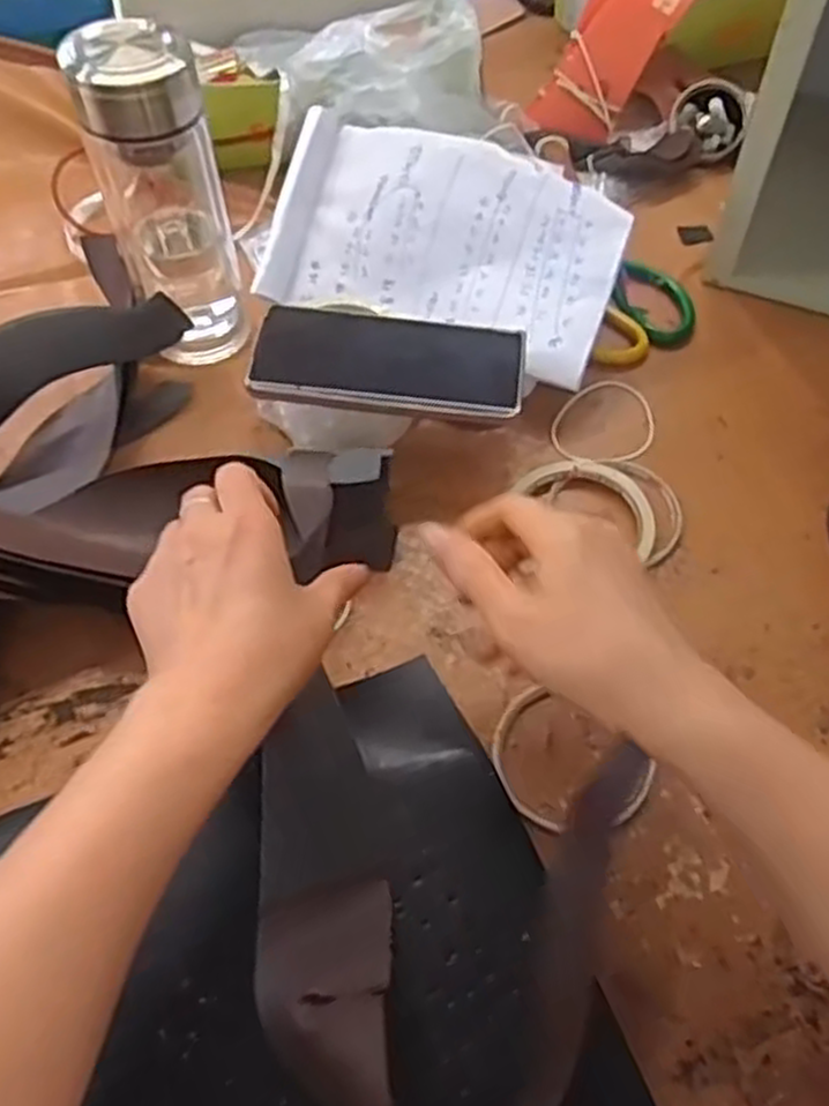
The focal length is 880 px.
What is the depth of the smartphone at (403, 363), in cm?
53.5
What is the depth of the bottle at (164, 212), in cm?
54.5
